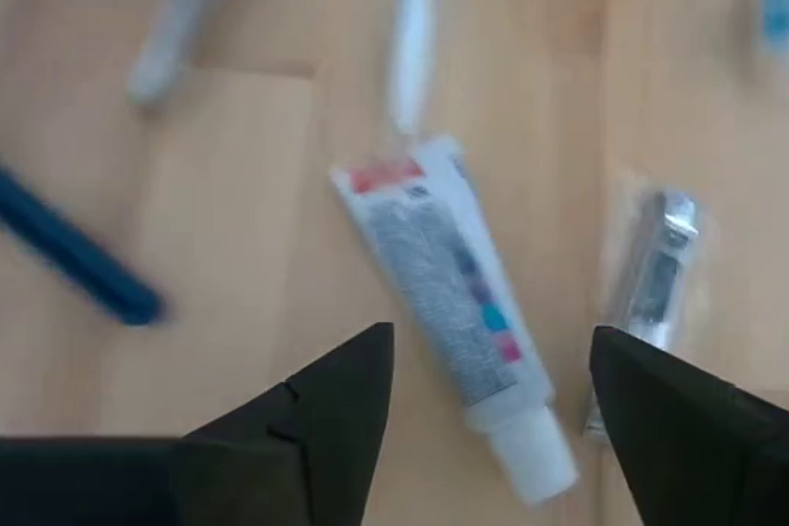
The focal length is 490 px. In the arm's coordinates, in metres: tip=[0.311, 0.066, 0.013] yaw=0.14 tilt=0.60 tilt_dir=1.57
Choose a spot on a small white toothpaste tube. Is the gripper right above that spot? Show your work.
Small white toothpaste tube: pixel (447, 324)
Spot straight below the gripper: (492, 346)
Offset right in the image ≈ -0.011 m
Offset up in the image ≈ 0.005 m
Image right, in the arm's axes = (cos(yaw), sin(yaw)) = (cos(0.14), sin(0.14)) = (0.990, 0.140)
Image up, in the arm's axes = (-sin(yaw), cos(yaw)) = (-0.140, 0.990)
Move = offset right × image right + offset up × image up = -0.011 × (0.990, 0.140) + 0.005 × (-0.140, 0.990) = (-0.012, 0.003) m
New position = tip + move = (0.311, 0.066) + (-0.012, 0.003) = (0.299, 0.069) m
Distance to move = √((-0.012)² + 0.003²) = 0.012 m
Lined up (within 0.02 m)? 0.012 < 0.02, so yes
